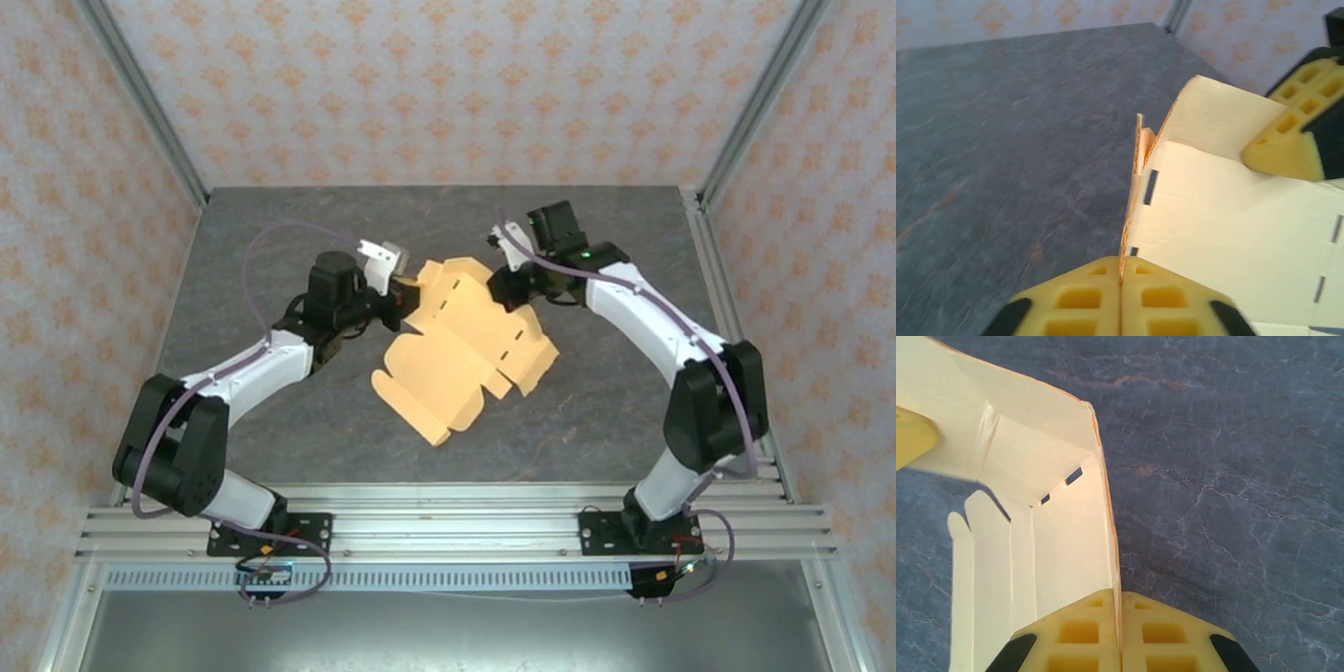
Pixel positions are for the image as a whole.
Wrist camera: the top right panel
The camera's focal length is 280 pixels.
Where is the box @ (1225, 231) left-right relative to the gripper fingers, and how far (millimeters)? Right by 64 millimeters
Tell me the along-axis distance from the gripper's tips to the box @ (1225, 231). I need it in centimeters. 6.5 centimeters
